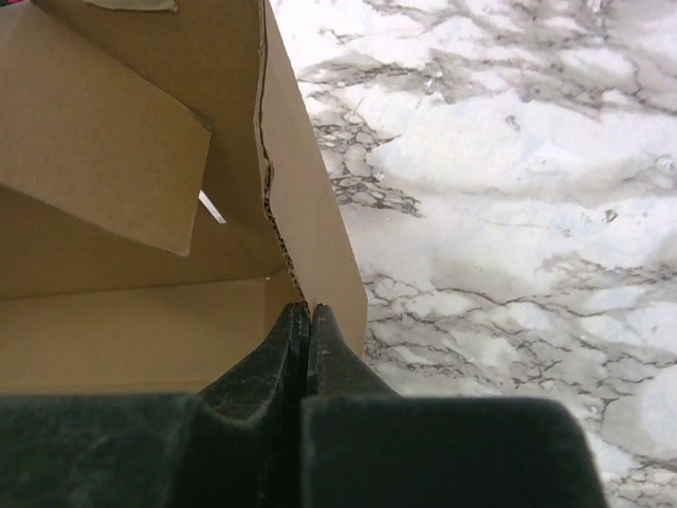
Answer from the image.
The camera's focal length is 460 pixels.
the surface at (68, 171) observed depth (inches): 5
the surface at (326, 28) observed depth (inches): 13
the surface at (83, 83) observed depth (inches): 5
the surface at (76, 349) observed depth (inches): 11
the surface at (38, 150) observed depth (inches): 4
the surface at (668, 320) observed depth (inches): 9
